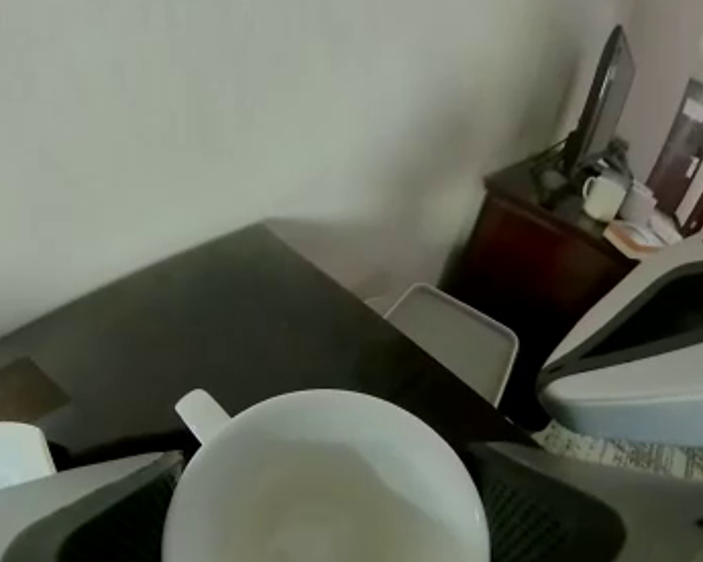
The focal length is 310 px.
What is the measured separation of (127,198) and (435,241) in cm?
69.6

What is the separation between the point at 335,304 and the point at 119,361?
17.5cm

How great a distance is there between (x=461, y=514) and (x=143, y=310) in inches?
10.13

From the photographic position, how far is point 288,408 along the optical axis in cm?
9.5

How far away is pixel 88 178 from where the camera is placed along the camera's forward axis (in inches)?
7.58

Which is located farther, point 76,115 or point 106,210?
point 106,210

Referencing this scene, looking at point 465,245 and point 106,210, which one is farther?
point 465,245

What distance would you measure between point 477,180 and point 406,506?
83.9 centimetres

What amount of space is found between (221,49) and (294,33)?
0.079m

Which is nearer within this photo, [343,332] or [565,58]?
[343,332]

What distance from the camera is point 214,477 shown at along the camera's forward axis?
0.246 ft

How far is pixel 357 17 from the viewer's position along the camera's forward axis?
0.288 m

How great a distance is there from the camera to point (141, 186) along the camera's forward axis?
0.230 meters

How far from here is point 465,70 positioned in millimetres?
485

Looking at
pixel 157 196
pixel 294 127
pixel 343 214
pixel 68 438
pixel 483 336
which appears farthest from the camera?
pixel 483 336

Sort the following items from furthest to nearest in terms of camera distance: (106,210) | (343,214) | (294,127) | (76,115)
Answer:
(343,214) > (294,127) > (106,210) > (76,115)

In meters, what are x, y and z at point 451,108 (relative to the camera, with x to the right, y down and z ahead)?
(0.184, -0.314, 0.517)

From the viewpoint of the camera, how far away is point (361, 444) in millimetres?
98

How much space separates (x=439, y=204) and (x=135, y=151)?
608 millimetres

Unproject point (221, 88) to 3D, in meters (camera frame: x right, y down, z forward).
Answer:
(-0.113, -0.174, 0.237)

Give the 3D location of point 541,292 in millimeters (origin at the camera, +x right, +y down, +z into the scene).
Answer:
(536, 27, 807)

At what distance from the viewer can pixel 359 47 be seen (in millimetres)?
315

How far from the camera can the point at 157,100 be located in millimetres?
204
